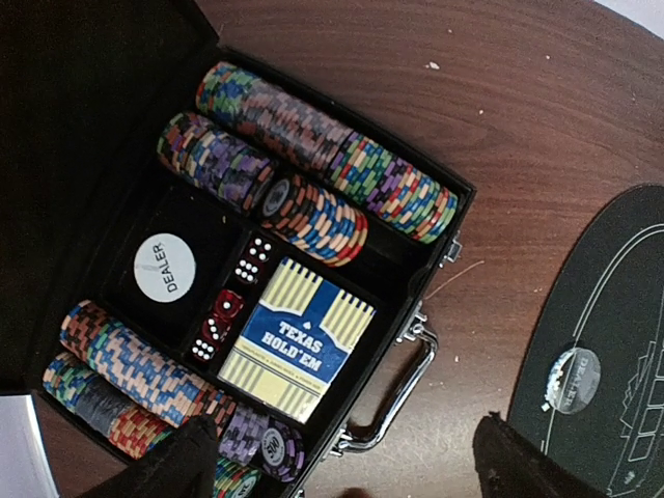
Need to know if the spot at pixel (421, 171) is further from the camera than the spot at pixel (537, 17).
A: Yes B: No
B
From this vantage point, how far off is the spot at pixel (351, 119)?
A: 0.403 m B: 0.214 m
B
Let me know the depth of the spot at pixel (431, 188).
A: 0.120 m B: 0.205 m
B
